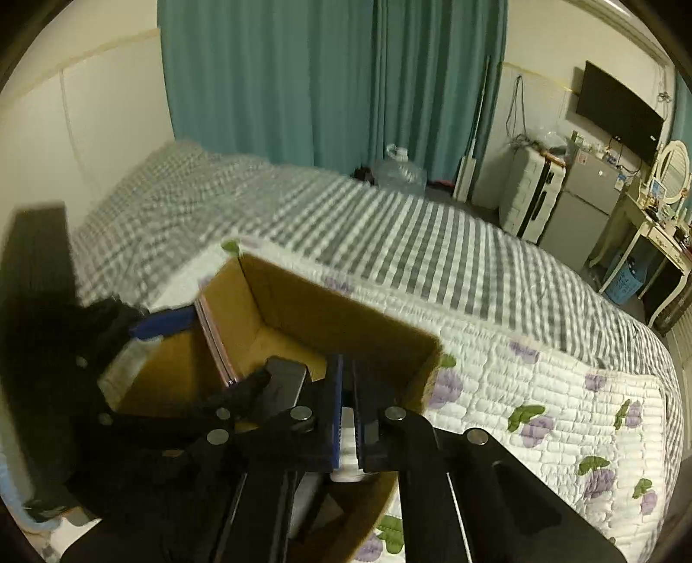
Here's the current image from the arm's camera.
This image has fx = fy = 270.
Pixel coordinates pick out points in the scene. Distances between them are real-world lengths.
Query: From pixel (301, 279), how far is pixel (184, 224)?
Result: 11.7 in
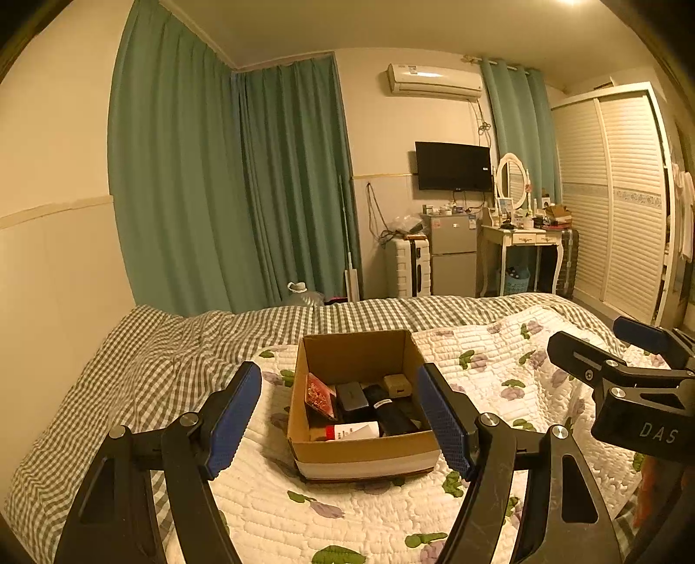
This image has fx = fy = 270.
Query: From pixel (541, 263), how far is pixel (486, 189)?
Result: 37.4 in
